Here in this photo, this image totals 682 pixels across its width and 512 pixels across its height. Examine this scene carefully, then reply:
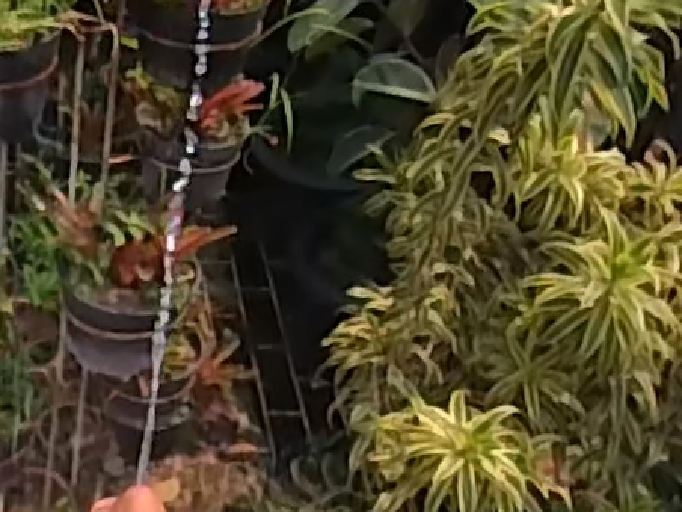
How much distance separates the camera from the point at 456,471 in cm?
142.7

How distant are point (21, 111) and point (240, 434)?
4.795ft

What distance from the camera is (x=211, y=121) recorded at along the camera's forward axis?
1237 millimetres

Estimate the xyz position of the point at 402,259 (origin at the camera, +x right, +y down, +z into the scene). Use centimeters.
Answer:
(9.0, 0.4, 151.1)

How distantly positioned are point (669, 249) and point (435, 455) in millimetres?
533

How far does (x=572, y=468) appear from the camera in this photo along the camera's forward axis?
6.207 ft

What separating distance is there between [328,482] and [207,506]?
0.441m

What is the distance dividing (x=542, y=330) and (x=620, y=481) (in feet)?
1.208

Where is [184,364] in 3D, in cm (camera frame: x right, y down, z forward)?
(-20.7, 14.3, 127.3)

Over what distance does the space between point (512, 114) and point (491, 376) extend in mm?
573

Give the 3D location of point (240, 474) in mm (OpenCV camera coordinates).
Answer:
(-214, 460, 2058)

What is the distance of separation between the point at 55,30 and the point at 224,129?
1.424 feet

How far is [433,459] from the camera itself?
4.900 ft

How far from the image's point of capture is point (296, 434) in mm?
2305

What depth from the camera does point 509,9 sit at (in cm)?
123.2

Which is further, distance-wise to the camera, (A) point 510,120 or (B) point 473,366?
(B) point 473,366

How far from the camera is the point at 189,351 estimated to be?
1287mm

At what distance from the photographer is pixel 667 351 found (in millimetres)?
1585

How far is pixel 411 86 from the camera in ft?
6.062
